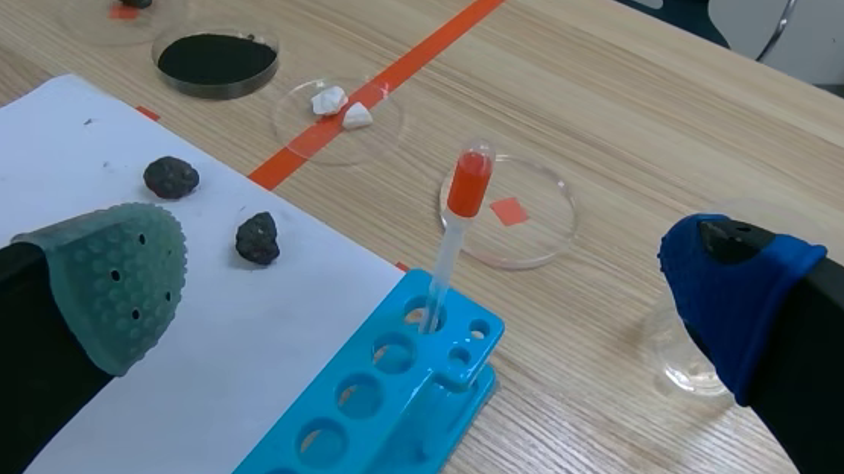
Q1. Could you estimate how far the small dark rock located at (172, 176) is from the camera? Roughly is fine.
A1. about 0.35 meters

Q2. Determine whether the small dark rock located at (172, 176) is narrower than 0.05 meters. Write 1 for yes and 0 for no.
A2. 1

